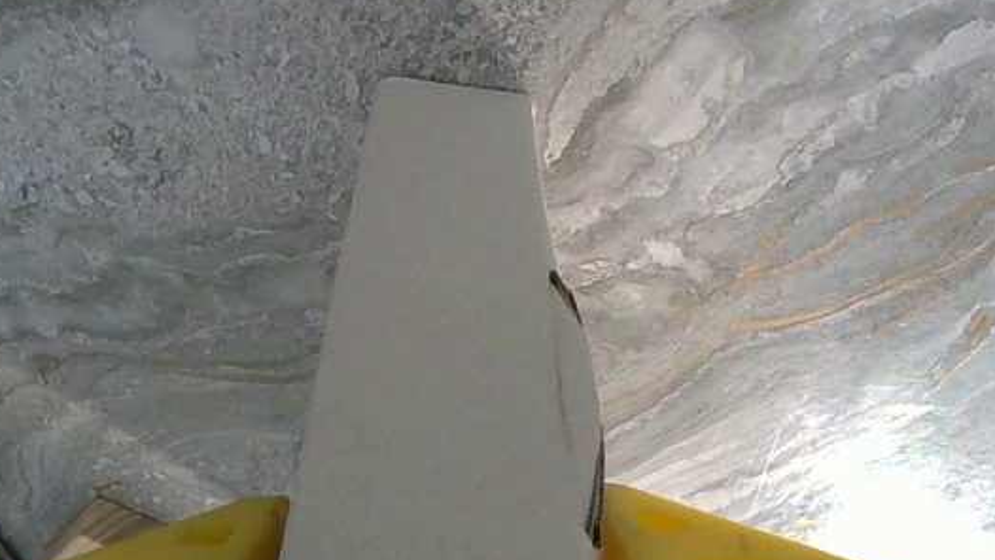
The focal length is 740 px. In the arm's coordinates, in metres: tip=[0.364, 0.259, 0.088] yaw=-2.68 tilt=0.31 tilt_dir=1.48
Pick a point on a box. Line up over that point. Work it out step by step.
Box: pixel (445, 420)
Where the gripper would land: (490, 194)
Gap right in the image ≈ 0.000 m
Gap up in the image ≈ 0.017 m (measured in the arm's xy plane; from this camera angle, the point appears below the landing spot)
Image right, in the arm's axes = (cos(yaw), sin(yaw)) = (cos(-2.68), sin(-2.68)) = (-0.895, -0.445)
Image up, in the arm's axes = (-sin(yaw), cos(yaw)) = (0.445, -0.895)
Move = gap right × image right + gap up × image up = 0.000 × (-0.895, -0.445) + 0.017 × (0.445, -0.895) = (0.008, -0.015) m
New position = tip + move = (0.364, 0.259) + (0.008, -0.015) = (0.372, 0.244) m
Length of the move = √(0.008² + (-0.015)²) = 0.017 m
Lined up before moving (within 0.02 m)? 0.017 < 0.02, so yes
